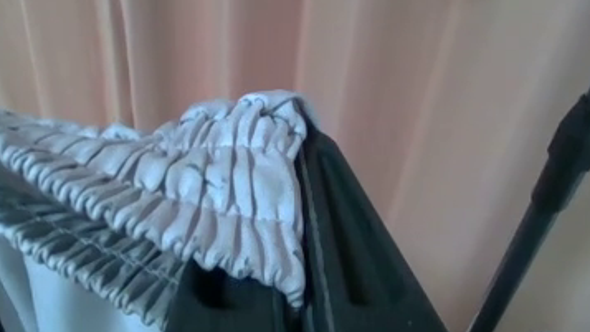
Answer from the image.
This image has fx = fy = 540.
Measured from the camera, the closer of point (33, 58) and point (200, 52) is point (200, 52).
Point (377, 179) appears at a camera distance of eighty-five centimetres.
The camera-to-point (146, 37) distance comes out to eighty-three centimetres.
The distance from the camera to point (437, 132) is seventy-five centimetres.
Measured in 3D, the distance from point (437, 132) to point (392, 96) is eight centimetres.
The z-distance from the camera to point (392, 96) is seventy-six centimetres.
